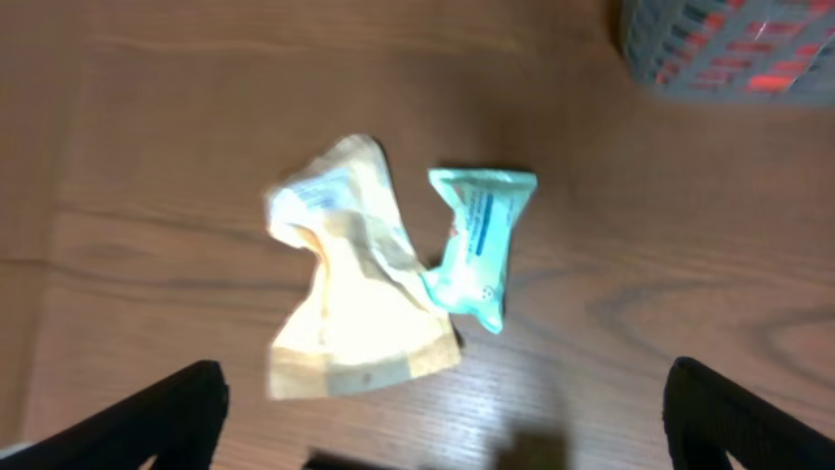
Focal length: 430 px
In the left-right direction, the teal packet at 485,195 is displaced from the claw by 0.052 m to the right.
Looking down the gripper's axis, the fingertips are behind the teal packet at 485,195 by 0.243 m.
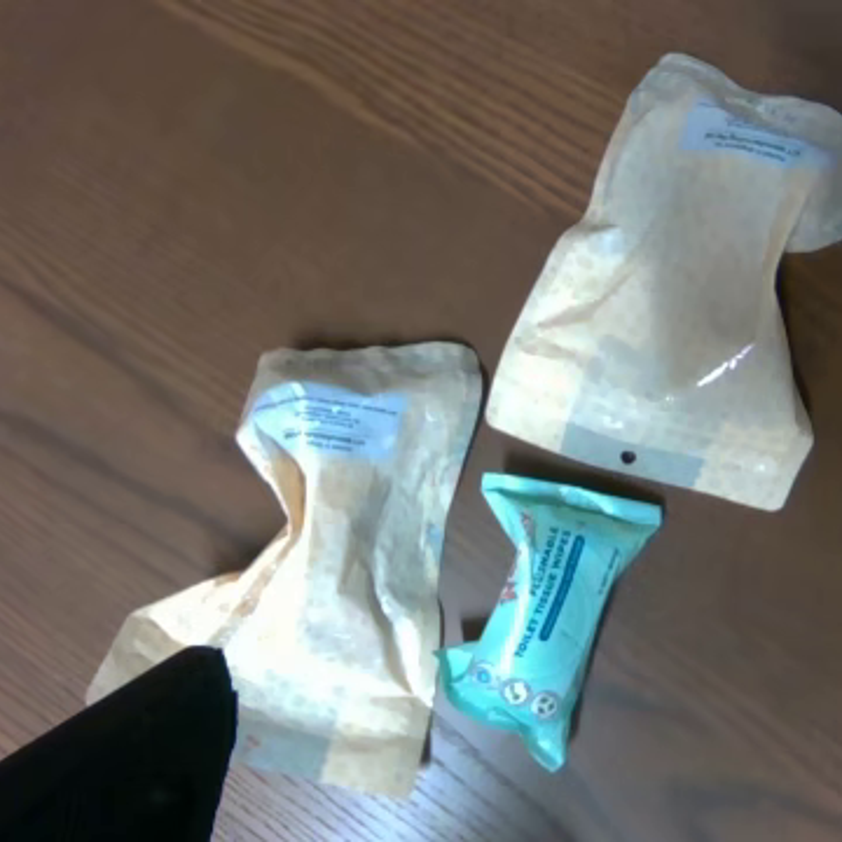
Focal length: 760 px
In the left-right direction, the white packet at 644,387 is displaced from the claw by 0.065 m to the right.
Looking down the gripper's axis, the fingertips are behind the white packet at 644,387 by 0.260 m.
